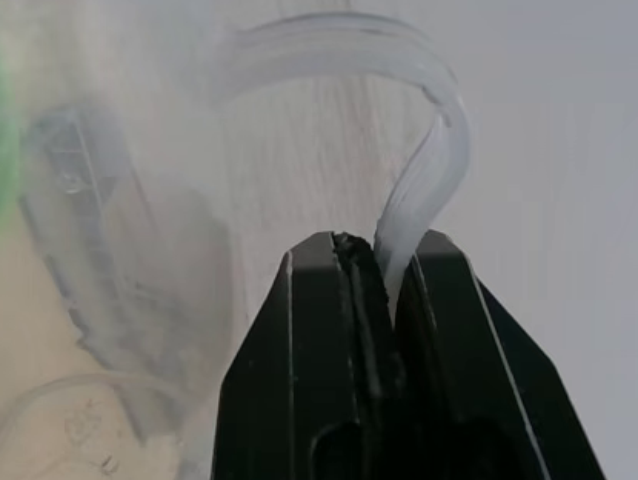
The z-distance from the camera to pixel x=317, y=311 is 6.5 cm.
Pixel x=535, y=350 sits 6.5 cm from the camera.
Pixel x=248, y=388 appears at a camera distance of 6.0 cm.
The camera sees pixel x=412, y=205 at a depth of 7.5 cm.
Seen from the camera, pixel x=314, y=316 lies at a depth of 6.5 cm.
The camera is separated from pixel x=326, y=253 by 7.1 cm.
